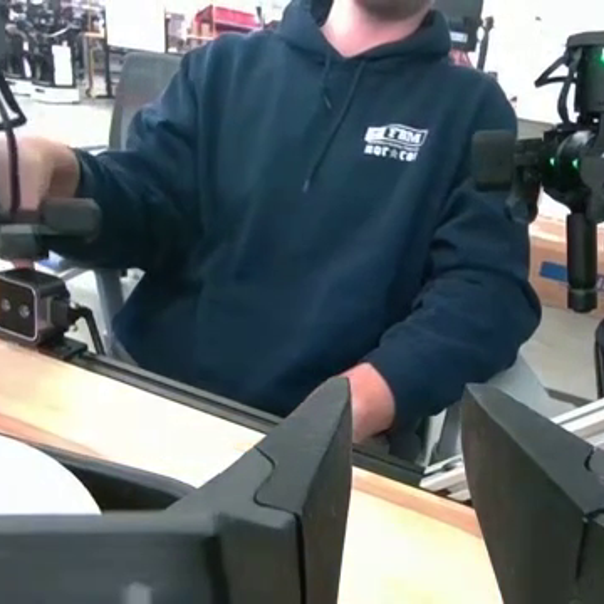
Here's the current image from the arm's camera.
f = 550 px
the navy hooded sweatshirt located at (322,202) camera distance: 494 mm
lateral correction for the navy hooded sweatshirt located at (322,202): left
